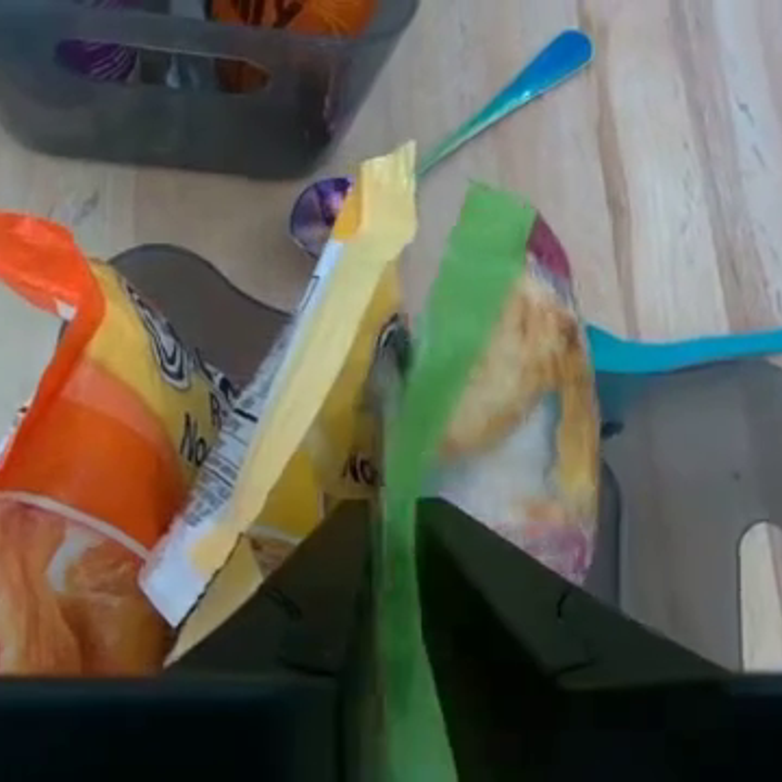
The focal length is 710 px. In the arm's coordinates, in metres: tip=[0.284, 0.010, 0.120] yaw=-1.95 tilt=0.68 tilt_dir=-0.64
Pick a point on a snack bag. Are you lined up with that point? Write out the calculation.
Snack bag: at (494, 413)
Going straight down, the gripper lands at: (279, 569)
Error right in the image ~ 0.017 m
Error up in the image ~ 0.017 m
Image right, in the arm's axes = (cos(yaw), sin(yaw)) = (cos(-1.95), sin(-1.95)) = (-0.370, -0.929)
Image up, in the arm's axes = (-sin(yaw), cos(yaw)) = (0.929, -0.370)
Move = error right * image right + error up * image up = 0.017 * (-0.370, -0.929) + 0.017 * (0.929, -0.370) = (0.010, -0.022) m
Goal = tip + move = (0.284, 0.010) + (0.010, -0.022) = (0.294, -0.012) m
Distance to move = sqrt(0.010**2 + (-0.022)**2) = 0.024 m
Lined up (within 0.02 m)? 0.024 >= 0.02, so no
